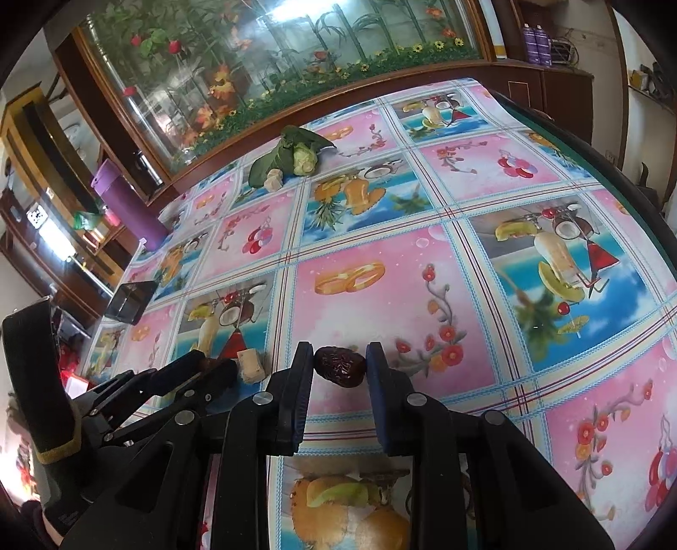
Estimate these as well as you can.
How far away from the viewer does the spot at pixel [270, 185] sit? roughly 338 mm
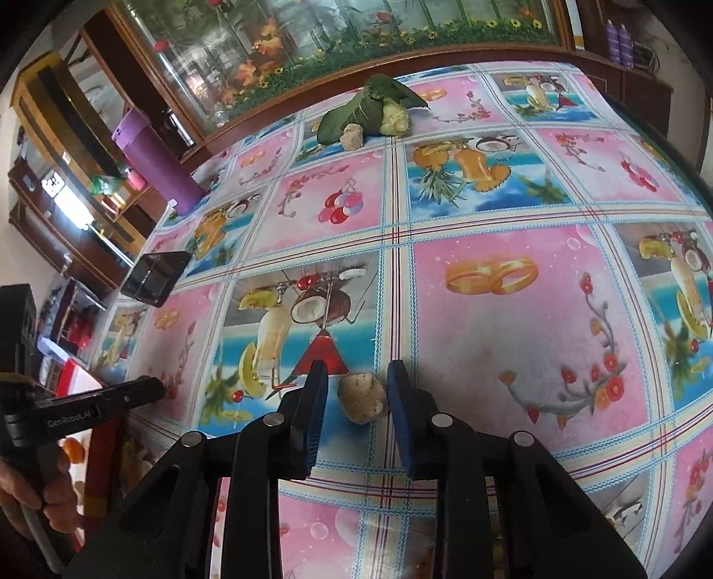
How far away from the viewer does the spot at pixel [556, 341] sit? roughly 105 mm
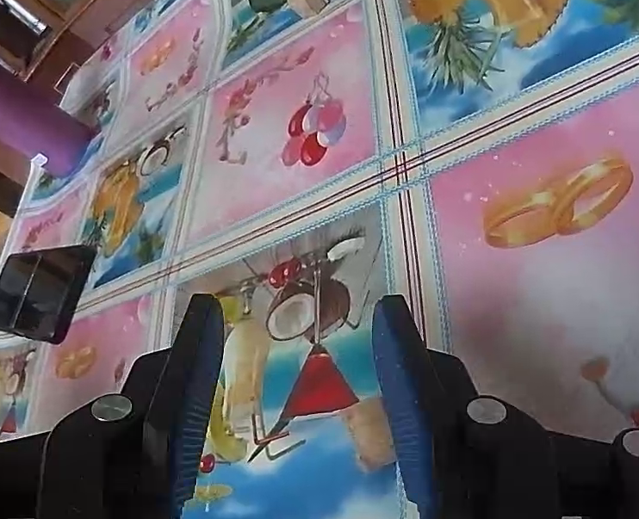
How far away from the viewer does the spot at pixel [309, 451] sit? roughly 182 mm
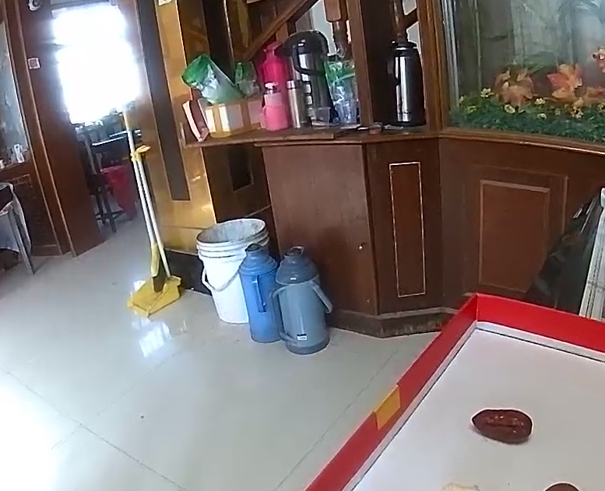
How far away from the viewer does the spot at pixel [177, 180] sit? roughly 2170 mm
